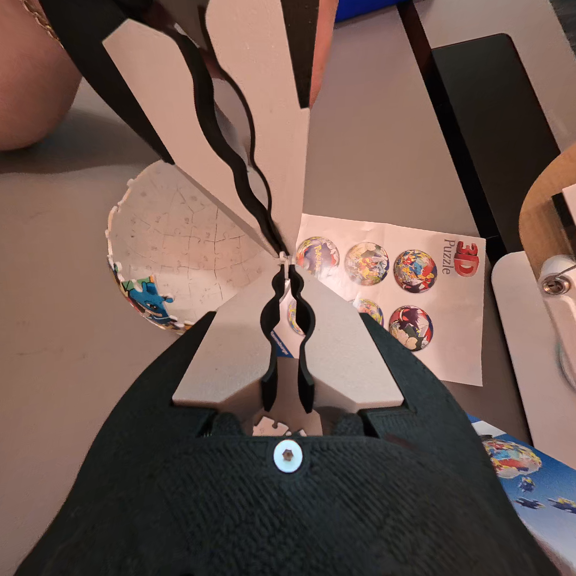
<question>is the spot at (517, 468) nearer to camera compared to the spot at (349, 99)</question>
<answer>yep</answer>
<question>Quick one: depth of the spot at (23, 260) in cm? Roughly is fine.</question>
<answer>Estimated at 25 cm.</answer>
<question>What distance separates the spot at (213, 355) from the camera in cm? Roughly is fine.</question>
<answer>8 cm, roughly.</answer>
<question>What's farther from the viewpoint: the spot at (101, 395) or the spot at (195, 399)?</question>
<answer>The spot at (101, 395).</answer>
